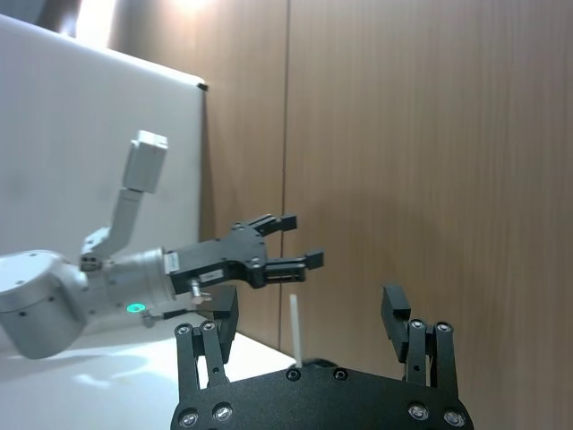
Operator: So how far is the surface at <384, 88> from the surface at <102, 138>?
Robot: 61.2 cm
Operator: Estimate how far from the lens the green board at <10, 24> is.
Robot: not in frame
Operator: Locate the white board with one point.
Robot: <89, 134>
